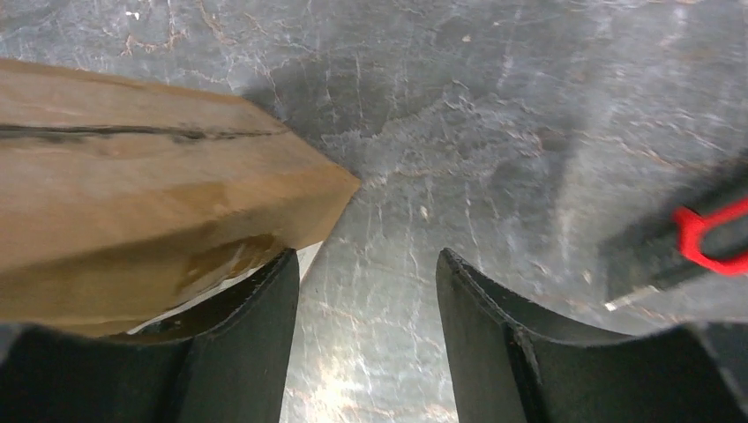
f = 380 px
| fingertip-to-cardboard box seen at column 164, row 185 distance | 77 millimeters |
